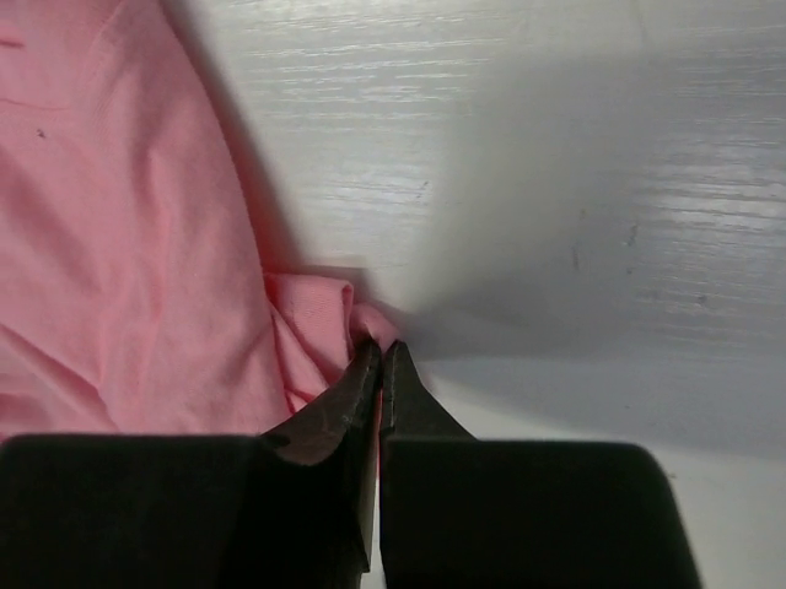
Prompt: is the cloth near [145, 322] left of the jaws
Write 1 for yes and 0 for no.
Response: 1

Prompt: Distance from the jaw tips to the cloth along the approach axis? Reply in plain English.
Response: Estimated 0.8 centimetres.

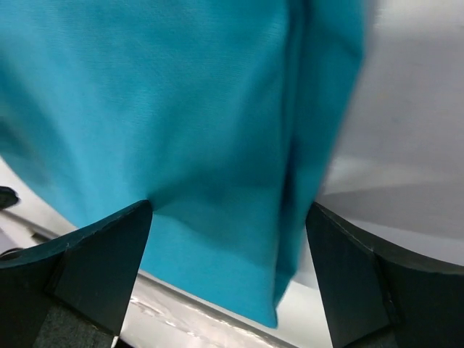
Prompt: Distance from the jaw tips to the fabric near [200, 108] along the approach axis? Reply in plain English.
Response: Estimated 1.2 centimetres.

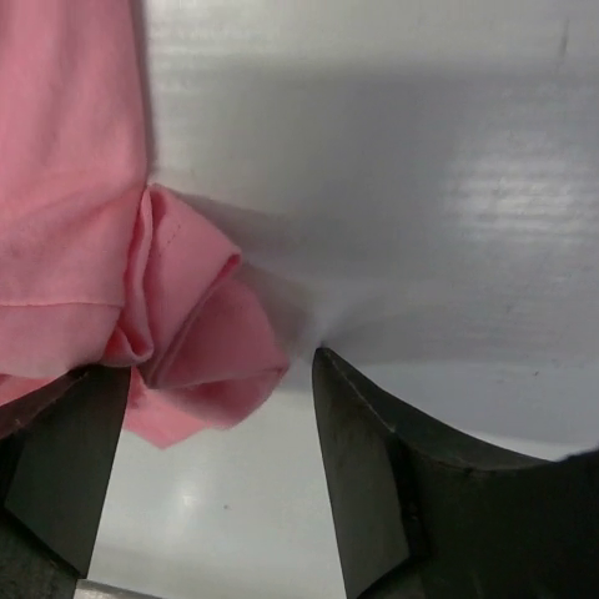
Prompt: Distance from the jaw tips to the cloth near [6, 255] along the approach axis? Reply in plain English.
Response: Estimated 0.5 centimetres.

